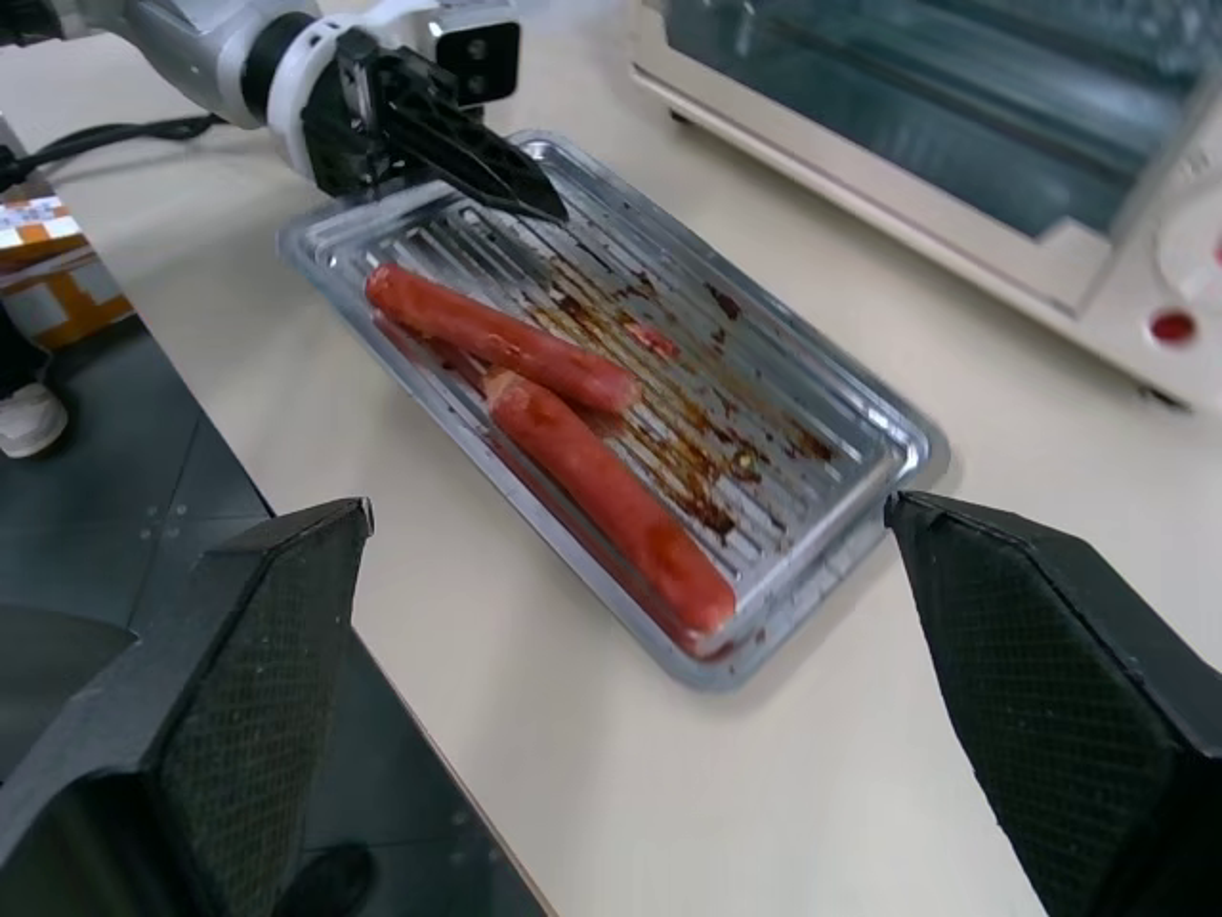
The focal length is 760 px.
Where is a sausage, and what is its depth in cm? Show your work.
Location: (440, 314)
Opposite edges: (367, 282), (636, 400)
Span in pixels = sqrt((636 - 367)^2 + (400 - 282)^2) = 294 px
Actual span ≈ 11.5 cm
Depth = focal length * actual span / span in pixels = 760 * 11.5 / 294 = 29.7 cm
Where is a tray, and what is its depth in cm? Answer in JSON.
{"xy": [760, 434], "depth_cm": 28.6}
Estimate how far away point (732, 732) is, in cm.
21.8
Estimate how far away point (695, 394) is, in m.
0.30
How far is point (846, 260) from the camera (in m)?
0.37
